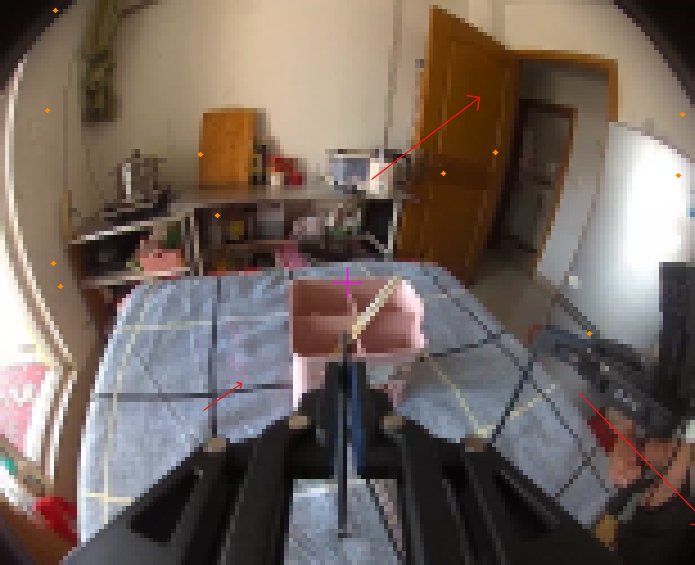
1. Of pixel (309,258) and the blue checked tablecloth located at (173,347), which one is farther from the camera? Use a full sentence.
Checking the blue checked tablecloth located at (173,347) against pixel (309,258), the farther from the camera turns out to be pixel (309,258).
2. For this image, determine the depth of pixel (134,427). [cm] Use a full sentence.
The camera depth at pixel (134,427) is 24 centimeters.
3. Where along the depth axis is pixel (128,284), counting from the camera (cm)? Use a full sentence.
Measured from the camera, pixel (128,284) is 111 centimeters away.
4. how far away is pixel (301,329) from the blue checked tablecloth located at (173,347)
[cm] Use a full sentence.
The blue checked tablecloth located at (173,347) and pixel (301,329) sit about 25 centimeters from each other.
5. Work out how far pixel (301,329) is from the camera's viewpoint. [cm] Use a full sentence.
Along the camera's viewing axis, pixel (301,329) is 29 centimeters out.
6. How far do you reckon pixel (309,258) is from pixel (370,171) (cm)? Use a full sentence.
In the real scene, pixel (309,258) and pixel (370,171) are separated by 53 centimeters, point to point.
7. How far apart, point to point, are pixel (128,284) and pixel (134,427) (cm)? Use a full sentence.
The vector from pixel (128,284) to pixel (134,427) has a length of 128 centimeters.
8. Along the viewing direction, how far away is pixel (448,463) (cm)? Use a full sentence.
The z-distance from the camera to pixel (448,463) is 6 centimeters.
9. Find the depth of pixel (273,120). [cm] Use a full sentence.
Pixel (273,120) is at a depth of 122 centimeters.
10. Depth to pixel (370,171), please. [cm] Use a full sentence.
The depth of pixel (370,171) is 120 centimeters.
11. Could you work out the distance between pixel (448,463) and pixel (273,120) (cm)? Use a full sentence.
The distance from pixel (448,463) to pixel (273,120) is 161 centimeters.
